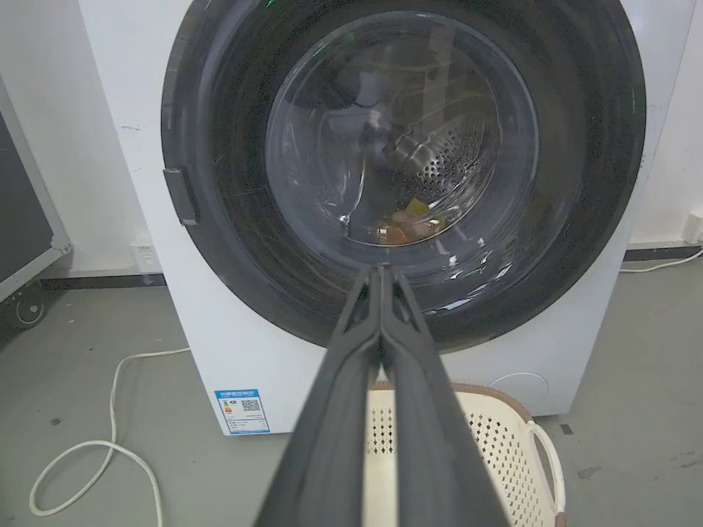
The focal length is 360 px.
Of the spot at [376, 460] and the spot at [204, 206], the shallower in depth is the spot at [204, 206].
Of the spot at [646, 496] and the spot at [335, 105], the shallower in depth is the spot at [335, 105].
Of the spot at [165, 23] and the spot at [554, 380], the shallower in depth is the spot at [165, 23].
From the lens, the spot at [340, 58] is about 35.9cm away.
